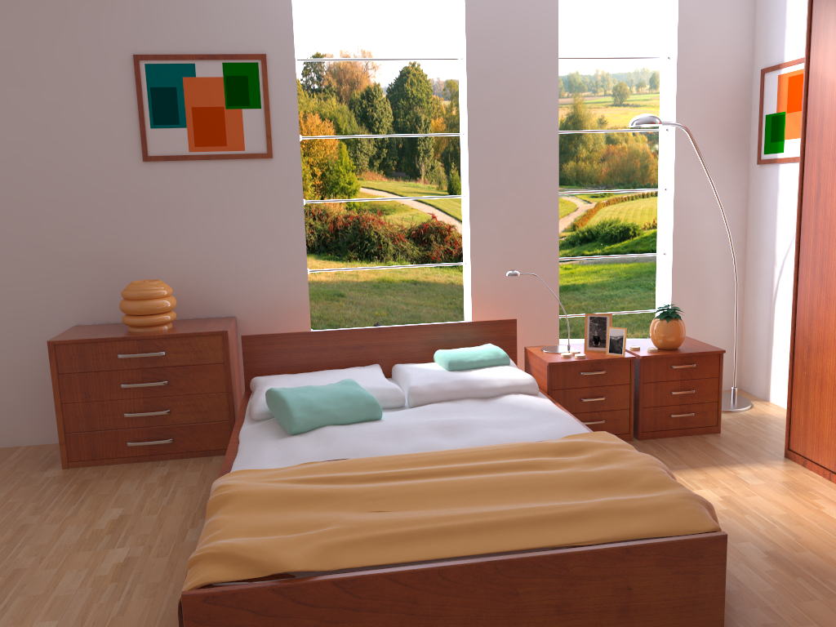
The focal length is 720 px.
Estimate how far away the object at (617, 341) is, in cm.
349.7
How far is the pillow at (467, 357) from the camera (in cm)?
358.3
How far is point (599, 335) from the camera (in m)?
3.571
